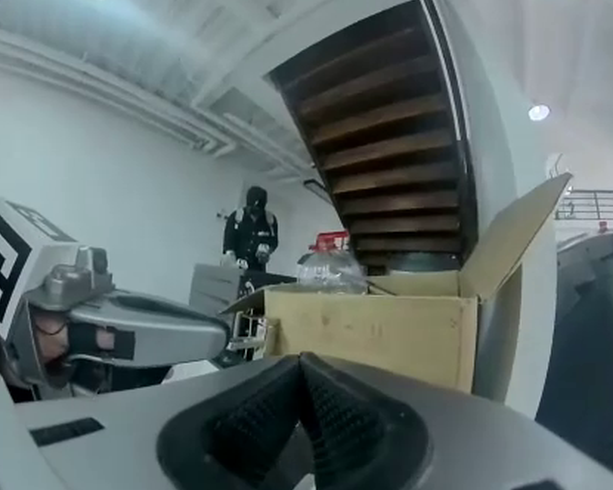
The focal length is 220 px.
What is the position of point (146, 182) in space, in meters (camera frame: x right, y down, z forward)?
(-1.819, -0.720, 2.164)

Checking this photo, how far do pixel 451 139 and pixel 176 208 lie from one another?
2862 mm

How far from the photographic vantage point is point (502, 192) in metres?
0.660

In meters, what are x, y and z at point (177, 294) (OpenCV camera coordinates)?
(-1.529, 0.593, 2.398)

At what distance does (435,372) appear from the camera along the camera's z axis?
0.337 meters

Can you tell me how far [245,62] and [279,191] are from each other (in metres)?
2.330

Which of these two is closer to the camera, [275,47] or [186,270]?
[275,47]

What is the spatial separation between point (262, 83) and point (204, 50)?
644mm

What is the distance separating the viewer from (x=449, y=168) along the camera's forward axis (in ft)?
5.356

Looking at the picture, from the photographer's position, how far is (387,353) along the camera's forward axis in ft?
1.306

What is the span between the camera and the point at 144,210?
7.041 feet

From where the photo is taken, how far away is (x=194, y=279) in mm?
1270

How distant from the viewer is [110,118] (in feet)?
5.868

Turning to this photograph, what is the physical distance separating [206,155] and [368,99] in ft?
7.106

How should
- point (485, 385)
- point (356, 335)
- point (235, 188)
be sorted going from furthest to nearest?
point (235, 188)
point (485, 385)
point (356, 335)

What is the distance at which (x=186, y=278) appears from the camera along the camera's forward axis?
249.3 centimetres

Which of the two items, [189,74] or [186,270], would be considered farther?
[186,270]

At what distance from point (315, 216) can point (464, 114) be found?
109.63 inches

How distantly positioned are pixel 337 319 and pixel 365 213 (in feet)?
6.737

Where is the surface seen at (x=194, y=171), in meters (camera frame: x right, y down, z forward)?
(-1.436, -0.941, 2.593)

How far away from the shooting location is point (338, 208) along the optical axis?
2431 millimetres

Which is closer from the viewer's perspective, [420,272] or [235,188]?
[420,272]

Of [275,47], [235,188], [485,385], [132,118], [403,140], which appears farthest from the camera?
[235,188]
